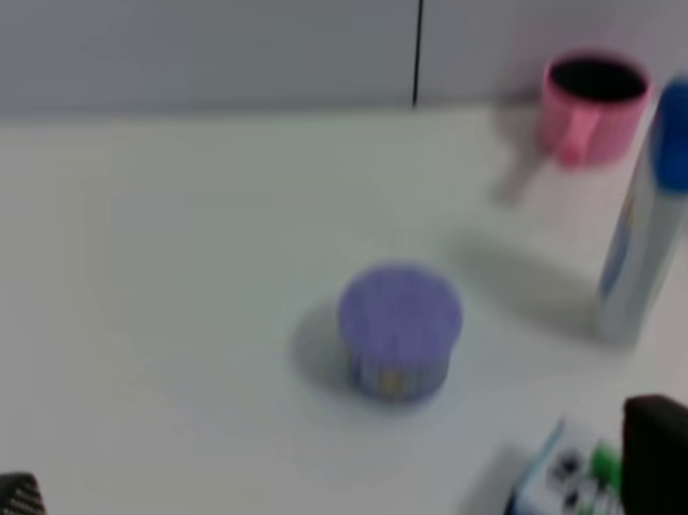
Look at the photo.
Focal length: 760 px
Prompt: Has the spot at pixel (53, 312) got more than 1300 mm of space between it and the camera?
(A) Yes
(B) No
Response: B

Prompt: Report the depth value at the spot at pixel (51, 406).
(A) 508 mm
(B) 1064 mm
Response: A

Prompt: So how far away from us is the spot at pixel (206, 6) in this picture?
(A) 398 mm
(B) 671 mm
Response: B

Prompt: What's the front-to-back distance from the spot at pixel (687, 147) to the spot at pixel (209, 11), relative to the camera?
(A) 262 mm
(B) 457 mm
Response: A

